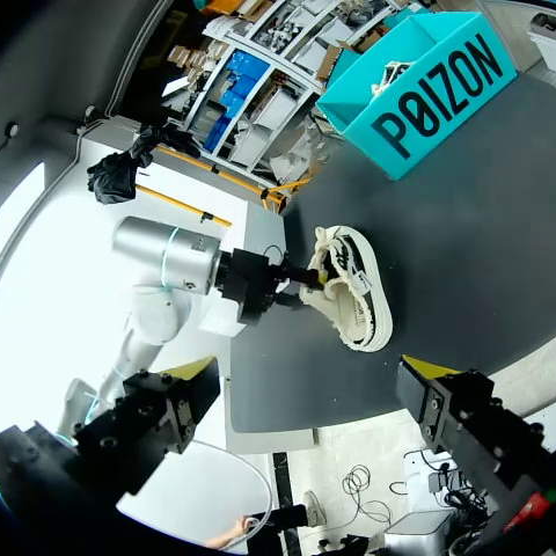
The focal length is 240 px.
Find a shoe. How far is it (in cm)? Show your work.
Location: (352, 301)
Edge pixels: (303, 301), (379, 280)
Apparent span = sqrt((379 - 303)^2 + (301 - 280)^2) = 79 px
Actual span: about 12.7 cm
Depth = focal length * actual span / apparent span = 240 * 12.7 / 79 = 38.6 cm
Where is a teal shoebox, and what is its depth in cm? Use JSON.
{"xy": [425, 118], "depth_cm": 32.7}
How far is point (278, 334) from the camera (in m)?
0.616
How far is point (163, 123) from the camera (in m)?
2.005
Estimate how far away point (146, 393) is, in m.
0.062
